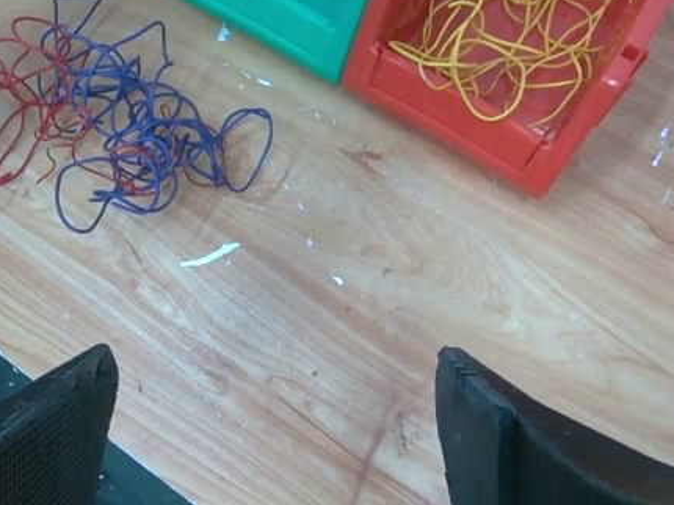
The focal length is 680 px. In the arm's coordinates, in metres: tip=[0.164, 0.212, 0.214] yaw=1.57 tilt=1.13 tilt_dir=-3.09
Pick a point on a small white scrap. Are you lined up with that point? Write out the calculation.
Small white scrap: pixel (229, 247)
Going straight down, the gripper lands at: (334, 415)
Error right in the image ~ -0.056 m
Error up in the image ~ 0.091 m
Image right, in the arm's axes = (cos(yaw), sin(yaw)) = (cos(1.57), sin(1.57)) = (0.001, 1.000)
Image up, in the arm's axes = (-sin(yaw), cos(yaw)) = (-1.000, 0.001)
Move = error right * image right + error up * image up = -0.056 * (0.001, 1.000) + 0.091 * (-1.000, 0.001) = (-0.091, -0.056) m
New position = tip + move = (0.164, 0.212) + (-0.091, -0.056) = (0.073, 0.156) m
Length of the move = sqrt((-0.091)**2 + (-0.056)**2) = 0.107 m
Lined up (within 0.02 m)? 0.107 >= 0.02, so no
